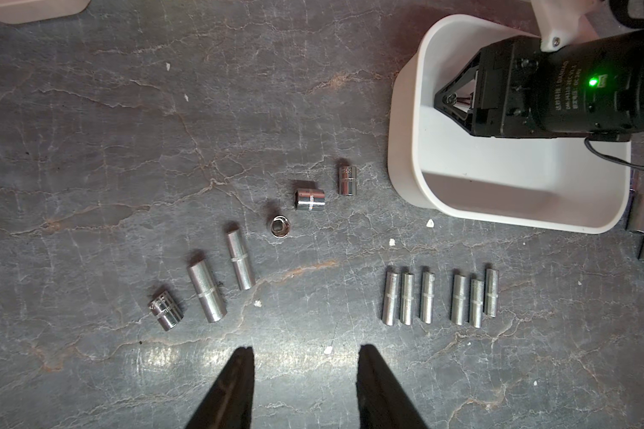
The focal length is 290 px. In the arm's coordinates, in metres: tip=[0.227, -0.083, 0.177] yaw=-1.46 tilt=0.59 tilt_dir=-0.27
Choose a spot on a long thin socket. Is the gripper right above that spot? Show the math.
Long thin socket: pixel (391, 289)
Where the gripper would land: (260, 270)
Error right in the picture ≈ 0.128 m
Error up in the picture ≈ -0.020 m
Picture right, in the arm's axes = (cos(yaw), sin(yaw)) = (cos(-1.46), sin(-1.46)) = (0.111, -0.994)
Picture up, in the arm's axes = (-sin(yaw), cos(yaw)) = (0.994, 0.111)
Move = error right * picture right + error up * picture up = 0.128 * (0.111, -0.994) + (-0.020) * (0.994, 0.111) = (-0.006, -0.129) m
Goal = tip + move = (0.227, -0.083) + (-0.006, -0.129) = (0.221, -0.212) m
Length of the move = sqrt((-0.006)^2 + (-0.129)^2) = 0.129 m
Lined up (within 0.02 m)? 0.129 >= 0.02, so no
